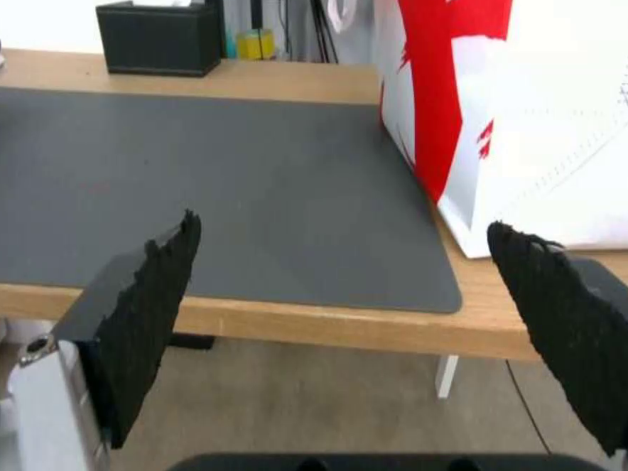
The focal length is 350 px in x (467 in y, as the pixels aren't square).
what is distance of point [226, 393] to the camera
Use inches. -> 45.6 inches
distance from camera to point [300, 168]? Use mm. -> 433 millimetres
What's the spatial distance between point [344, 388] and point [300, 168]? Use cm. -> 88.4 centimetres
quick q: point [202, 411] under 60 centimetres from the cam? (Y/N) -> N
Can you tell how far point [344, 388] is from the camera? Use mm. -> 1183 millimetres
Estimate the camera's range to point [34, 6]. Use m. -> 0.832 metres
